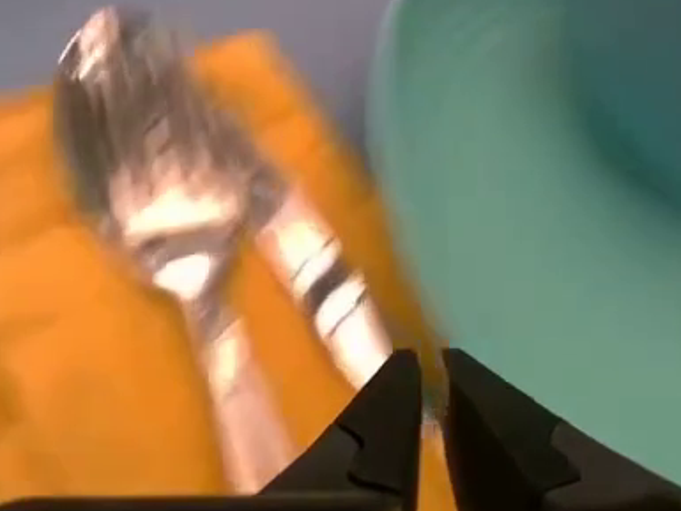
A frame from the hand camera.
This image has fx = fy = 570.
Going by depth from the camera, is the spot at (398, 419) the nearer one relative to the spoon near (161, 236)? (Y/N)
Y
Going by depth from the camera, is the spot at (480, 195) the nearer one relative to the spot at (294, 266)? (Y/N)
N
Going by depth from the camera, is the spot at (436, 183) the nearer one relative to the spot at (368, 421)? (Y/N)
N
